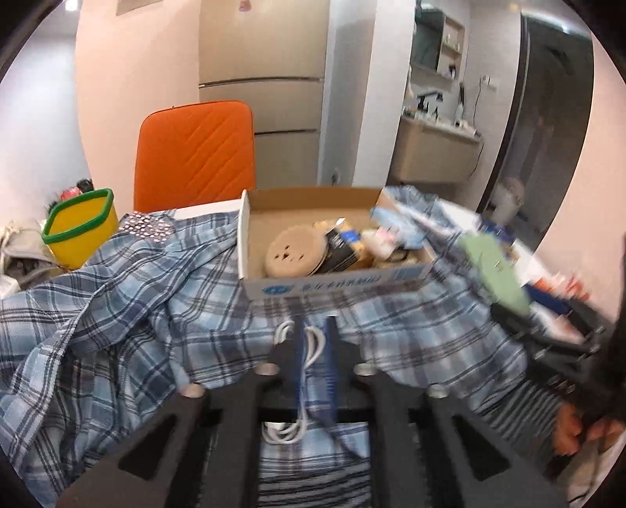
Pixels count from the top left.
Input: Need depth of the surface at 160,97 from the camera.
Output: Approx. 37.6 in
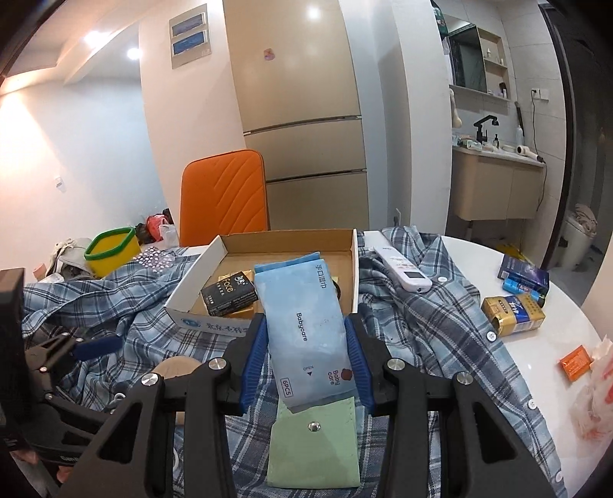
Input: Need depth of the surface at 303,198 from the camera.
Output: Approx. 41.9 in
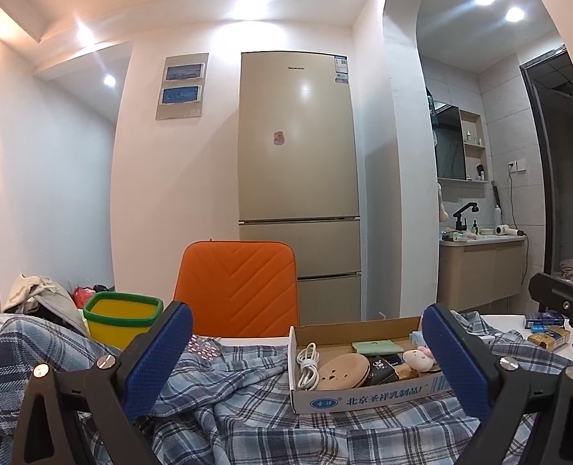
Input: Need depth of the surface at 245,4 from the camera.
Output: Approx. 54.8 in
